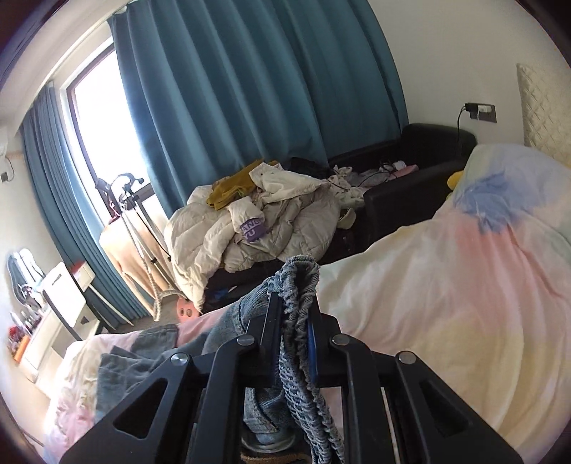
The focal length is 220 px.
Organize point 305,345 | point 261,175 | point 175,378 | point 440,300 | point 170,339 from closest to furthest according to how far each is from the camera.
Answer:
point 175,378 < point 305,345 < point 440,300 < point 170,339 < point 261,175

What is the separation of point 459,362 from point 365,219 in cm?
76.2

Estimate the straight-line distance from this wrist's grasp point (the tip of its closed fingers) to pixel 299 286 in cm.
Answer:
2.1

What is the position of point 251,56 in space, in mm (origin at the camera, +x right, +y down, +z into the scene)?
(-219, -1027, 889)

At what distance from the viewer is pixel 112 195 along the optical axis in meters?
0.872

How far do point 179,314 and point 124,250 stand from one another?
0.554m

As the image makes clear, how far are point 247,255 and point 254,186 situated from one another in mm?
310

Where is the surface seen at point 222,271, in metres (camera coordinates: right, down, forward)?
(-0.291, 0.135, 0.907)

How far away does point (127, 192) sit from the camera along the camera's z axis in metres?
0.901

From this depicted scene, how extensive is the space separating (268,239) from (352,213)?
0.374 metres

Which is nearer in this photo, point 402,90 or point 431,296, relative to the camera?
point 431,296

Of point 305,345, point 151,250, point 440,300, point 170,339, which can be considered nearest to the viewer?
point 305,345

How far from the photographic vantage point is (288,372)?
9.4 centimetres

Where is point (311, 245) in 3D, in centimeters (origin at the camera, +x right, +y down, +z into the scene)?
(8.0, 2.1, 85.6)

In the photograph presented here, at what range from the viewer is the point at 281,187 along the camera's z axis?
865mm

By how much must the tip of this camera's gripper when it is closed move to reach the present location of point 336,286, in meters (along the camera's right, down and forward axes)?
(0.087, 0.052, 0.278)

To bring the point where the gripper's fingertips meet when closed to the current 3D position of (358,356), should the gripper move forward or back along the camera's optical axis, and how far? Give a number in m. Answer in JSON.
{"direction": "back", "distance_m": 0.061}

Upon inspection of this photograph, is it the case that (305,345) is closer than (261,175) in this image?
Yes

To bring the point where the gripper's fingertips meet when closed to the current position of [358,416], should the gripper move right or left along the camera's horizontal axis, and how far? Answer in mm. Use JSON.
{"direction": "right", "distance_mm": 18}

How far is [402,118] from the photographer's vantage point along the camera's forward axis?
118.6 cm

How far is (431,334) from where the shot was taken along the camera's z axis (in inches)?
10.51

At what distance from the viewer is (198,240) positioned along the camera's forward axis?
0.935 meters

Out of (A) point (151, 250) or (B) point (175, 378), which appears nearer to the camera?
(B) point (175, 378)

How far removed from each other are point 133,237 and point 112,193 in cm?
31.9

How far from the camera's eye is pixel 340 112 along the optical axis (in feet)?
3.720

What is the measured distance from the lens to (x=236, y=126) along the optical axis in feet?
3.619

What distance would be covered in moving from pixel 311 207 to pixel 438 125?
35.13 inches
